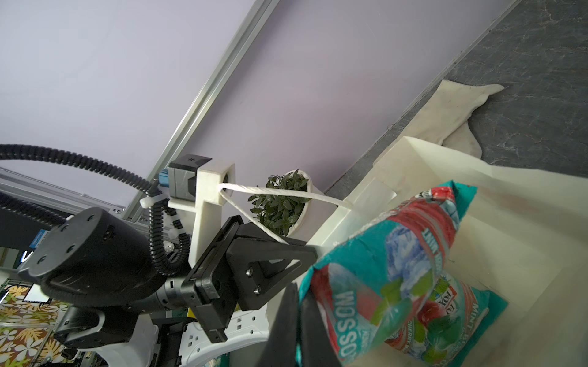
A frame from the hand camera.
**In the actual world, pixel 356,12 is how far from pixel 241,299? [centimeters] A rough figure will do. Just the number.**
49

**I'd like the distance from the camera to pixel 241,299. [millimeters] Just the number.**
197

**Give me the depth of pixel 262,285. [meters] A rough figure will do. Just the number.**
0.20

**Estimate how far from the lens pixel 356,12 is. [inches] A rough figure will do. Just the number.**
16

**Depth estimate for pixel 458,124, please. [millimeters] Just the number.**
377

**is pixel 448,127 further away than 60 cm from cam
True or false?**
false

